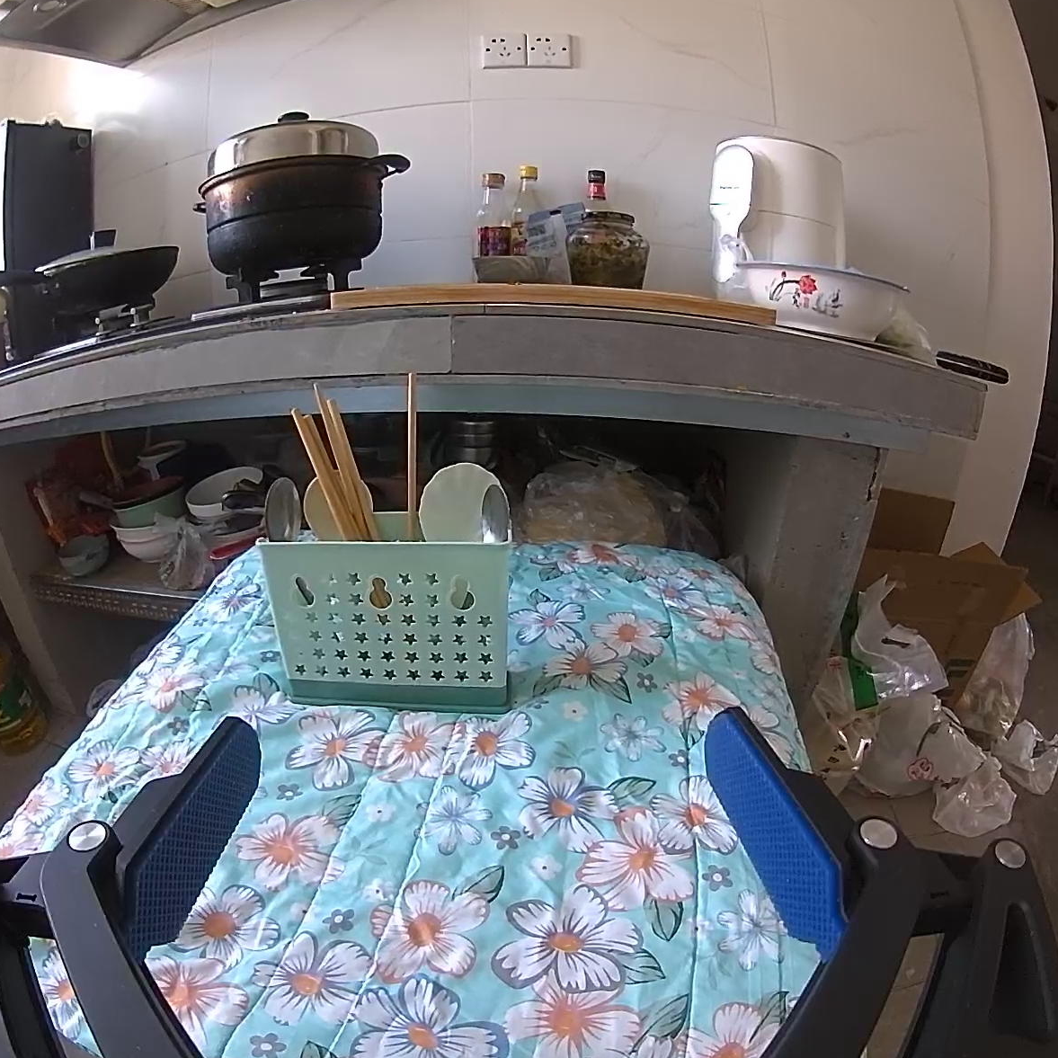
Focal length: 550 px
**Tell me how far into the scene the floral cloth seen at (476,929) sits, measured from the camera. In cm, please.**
It's 26.6 centimetres away.

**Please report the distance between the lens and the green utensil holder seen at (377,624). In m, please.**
Maybe 0.401 metres.

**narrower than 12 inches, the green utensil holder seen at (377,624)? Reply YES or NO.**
YES.

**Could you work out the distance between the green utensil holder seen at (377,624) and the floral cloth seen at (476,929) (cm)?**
Looks like 22.5 centimetres.

